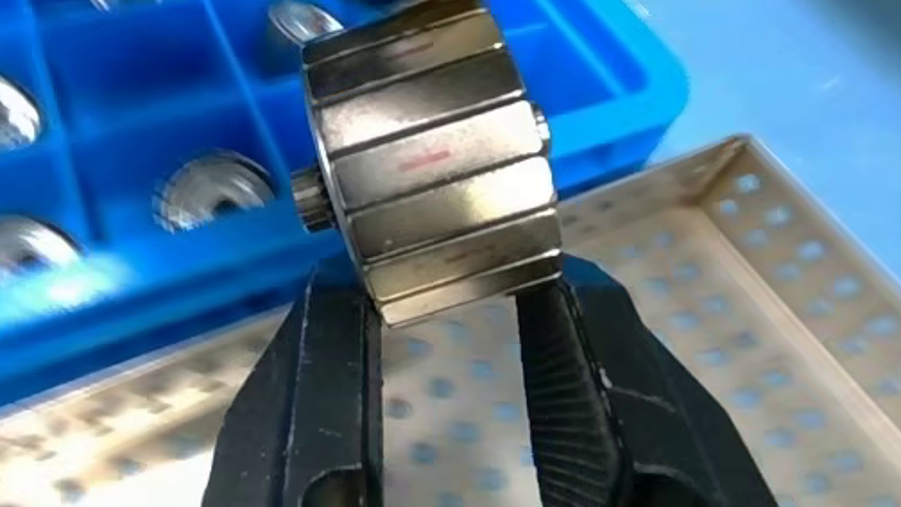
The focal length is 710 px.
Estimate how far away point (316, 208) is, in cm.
8.4
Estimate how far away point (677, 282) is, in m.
0.218
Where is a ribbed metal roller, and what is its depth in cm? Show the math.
Location: (430, 174)
Endpoints: (368, 26), (474, 300)
Span in the image = √((474 - 368)² + (300 - 26)²) = 294 px
True span ≈ 3.5 cm
Distance from the camera = focal length × true span / span in the image = 710 × 3.5 / 294 = 8.5 cm
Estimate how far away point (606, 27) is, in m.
0.212
